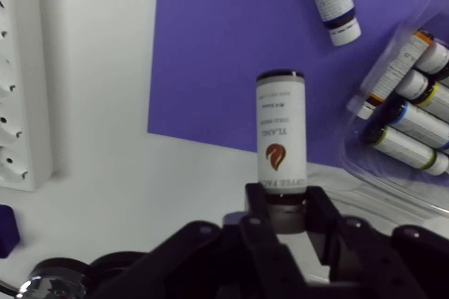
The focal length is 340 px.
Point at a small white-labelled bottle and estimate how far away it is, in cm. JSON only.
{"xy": [279, 83], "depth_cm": 16.4}
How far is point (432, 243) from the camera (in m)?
0.114
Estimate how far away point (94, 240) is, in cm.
40.4
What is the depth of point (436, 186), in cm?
34.9
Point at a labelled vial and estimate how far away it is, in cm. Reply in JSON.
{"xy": [426, 92], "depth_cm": 27.9}
